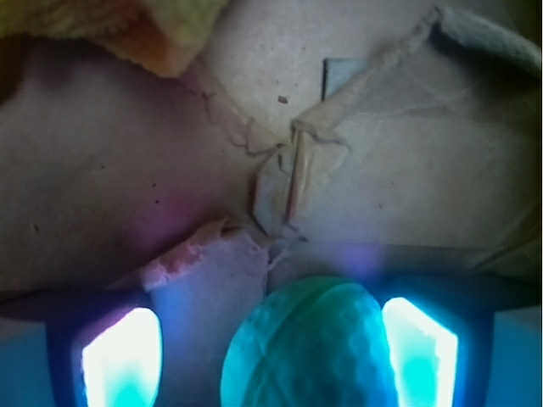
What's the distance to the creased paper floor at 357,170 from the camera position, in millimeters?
58 mm.

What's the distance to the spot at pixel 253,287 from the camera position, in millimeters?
63 mm.

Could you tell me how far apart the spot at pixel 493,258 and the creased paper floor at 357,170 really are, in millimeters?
41 mm.

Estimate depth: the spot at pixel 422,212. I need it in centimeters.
6.1 cm.

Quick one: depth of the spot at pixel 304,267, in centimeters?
6.3 cm.

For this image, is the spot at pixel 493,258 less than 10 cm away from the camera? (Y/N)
Y.

